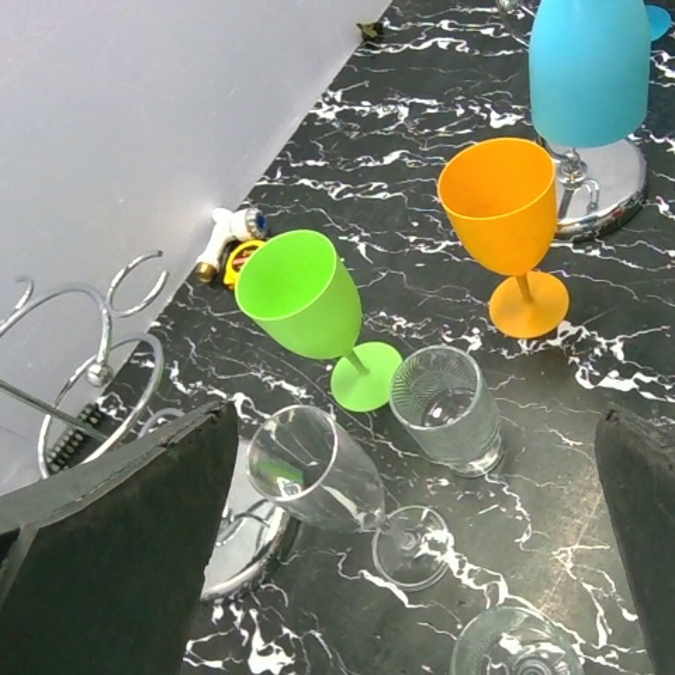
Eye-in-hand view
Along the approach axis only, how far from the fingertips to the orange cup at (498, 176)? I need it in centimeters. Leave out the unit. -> 32.0
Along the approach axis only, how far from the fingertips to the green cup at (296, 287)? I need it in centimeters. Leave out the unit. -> 26.8
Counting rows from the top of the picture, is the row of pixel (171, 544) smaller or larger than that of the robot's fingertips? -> larger
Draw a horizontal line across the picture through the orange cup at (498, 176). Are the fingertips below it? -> yes
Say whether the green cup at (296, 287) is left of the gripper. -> yes
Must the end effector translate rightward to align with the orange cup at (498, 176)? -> yes
